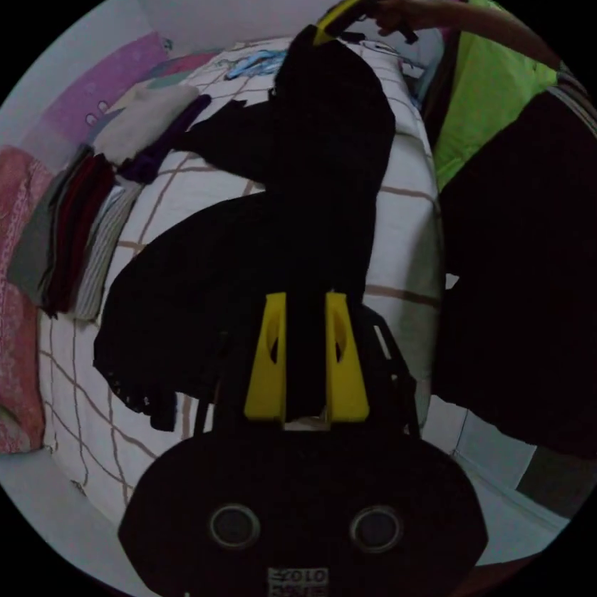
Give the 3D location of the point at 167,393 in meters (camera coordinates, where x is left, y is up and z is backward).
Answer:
(0.196, -0.142, -0.242)

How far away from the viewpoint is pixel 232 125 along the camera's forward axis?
33.3cm

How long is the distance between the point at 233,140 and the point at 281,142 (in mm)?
108

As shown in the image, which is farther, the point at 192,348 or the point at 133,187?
the point at 133,187

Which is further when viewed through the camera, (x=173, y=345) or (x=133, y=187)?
(x=133, y=187)

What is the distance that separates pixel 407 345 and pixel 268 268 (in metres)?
0.21

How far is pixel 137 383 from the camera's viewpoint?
0.741 ft

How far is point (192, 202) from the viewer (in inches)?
12.42

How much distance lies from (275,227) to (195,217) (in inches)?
5.19

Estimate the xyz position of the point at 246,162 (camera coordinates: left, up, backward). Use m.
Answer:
(0.097, 0.251, -0.313)

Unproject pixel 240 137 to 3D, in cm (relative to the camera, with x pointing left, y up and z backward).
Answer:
(12.1, 33.5, -32.4)

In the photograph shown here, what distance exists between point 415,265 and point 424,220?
0.299 ft

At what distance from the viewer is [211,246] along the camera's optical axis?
0.864ft

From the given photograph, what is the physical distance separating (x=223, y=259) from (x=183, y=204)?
17.9 cm

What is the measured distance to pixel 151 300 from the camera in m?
0.25

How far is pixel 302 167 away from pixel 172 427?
469mm

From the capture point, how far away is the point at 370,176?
0.945ft

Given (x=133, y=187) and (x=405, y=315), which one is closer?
(x=405, y=315)

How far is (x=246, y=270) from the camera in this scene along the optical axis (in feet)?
0.84

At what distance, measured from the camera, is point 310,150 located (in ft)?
0.98

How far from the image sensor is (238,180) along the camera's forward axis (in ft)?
1.03
